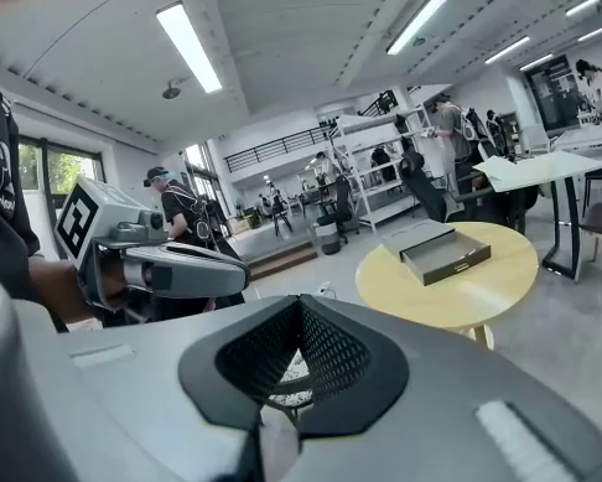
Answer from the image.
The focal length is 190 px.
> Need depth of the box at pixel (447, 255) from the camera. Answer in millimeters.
500 mm from the camera.
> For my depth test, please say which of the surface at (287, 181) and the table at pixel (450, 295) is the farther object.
I'd go with the surface at (287, 181).
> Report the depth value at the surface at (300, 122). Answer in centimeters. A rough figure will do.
Around 463 cm.
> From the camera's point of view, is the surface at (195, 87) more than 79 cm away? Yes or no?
yes
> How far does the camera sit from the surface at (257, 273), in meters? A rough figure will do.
3.09 m from the camera.
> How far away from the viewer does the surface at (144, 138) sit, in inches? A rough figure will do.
It's roughly 93 in from the lens.
